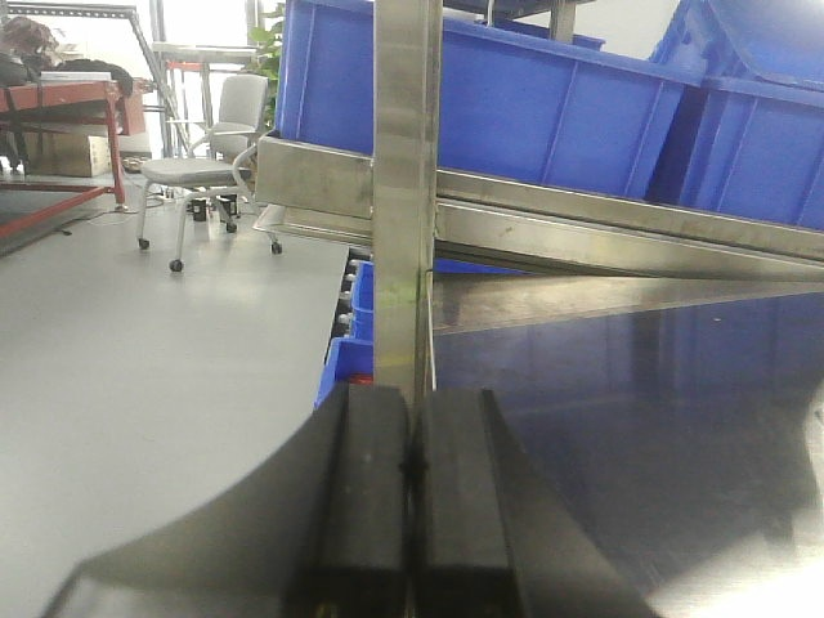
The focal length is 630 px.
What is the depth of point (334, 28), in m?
0.683
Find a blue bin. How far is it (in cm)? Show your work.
Pixel: (751, 157)
Edges: (736, 214), (758, 82)
Span in the image = sqrt((758 - 736)**2 + (214 - 82)**2) = 134 px
Physical span ~ 14.7 cm
Depth = focal length * physical span / span in the image = 630 * 14.7 / 134 = 69.1 cm
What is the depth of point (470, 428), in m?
0.096
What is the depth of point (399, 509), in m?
0.084
